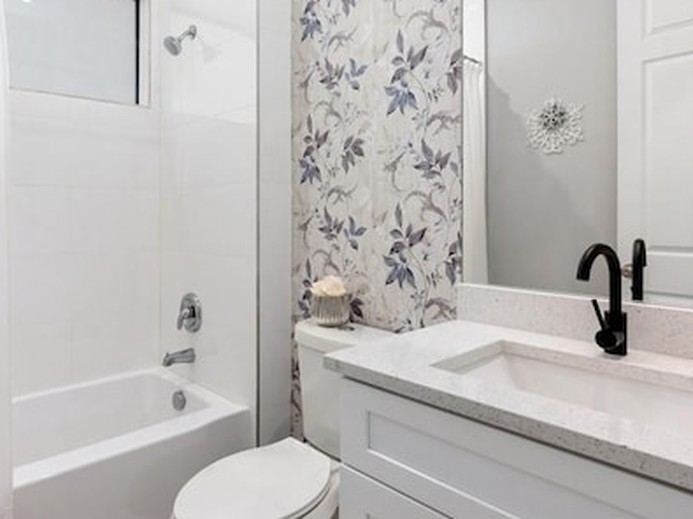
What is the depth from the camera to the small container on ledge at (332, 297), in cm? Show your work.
Edges: (331, 274), (331, 327)
Real span parallel to the image plane: about 16.2 cm
Apparent span = 327 - 274 = 53 px
Focal length: about 520 px
Distance = focal length * real span / apparent span = 520 * 16.2 / 53 = 158.9 cm
